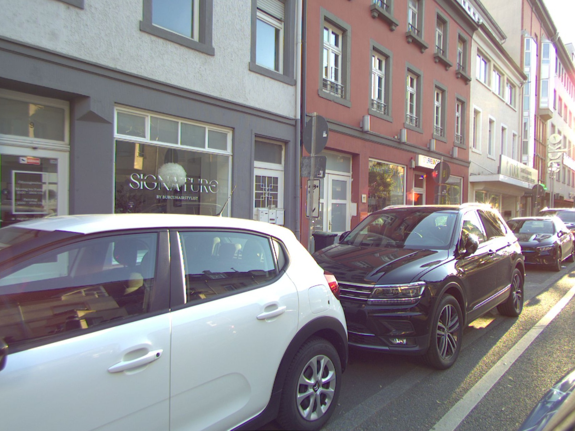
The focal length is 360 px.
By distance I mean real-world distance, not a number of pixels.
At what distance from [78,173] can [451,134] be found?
14568mm

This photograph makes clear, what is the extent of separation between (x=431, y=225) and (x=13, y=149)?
6807 mm

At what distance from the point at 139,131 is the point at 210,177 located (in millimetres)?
2618

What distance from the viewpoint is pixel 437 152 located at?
1432cm

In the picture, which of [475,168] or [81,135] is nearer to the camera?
[81,135]

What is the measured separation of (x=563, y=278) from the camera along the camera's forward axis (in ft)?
28.0

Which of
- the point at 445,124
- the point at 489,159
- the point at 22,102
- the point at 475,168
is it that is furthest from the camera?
the point at 489,159

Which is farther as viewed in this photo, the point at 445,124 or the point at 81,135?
the point at 445,124

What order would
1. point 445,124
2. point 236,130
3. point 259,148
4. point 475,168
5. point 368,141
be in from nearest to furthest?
point 236,130 → point 259,148 → point 368,141 → point 445,124 → point 475,168

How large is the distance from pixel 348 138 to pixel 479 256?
21.0 feet

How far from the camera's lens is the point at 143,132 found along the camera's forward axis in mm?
6036

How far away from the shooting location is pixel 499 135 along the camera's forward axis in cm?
2039

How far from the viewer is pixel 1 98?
16.6 feet

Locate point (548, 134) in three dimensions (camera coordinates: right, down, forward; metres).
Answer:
(21.27, -6.38, 29.82)

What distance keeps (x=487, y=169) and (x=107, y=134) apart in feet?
61.8

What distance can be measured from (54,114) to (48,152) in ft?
1.93

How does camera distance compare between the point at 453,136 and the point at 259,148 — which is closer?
the point at 259,148

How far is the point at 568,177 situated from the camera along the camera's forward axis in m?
38.1

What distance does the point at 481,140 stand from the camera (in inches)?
724

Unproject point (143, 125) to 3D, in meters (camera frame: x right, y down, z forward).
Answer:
(-2.51, -1.51, 6.09)

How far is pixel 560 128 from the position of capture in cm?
3404

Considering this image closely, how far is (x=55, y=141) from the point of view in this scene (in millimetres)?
5465

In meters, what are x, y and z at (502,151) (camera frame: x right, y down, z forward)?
(12.26, -3.56, 20.80)
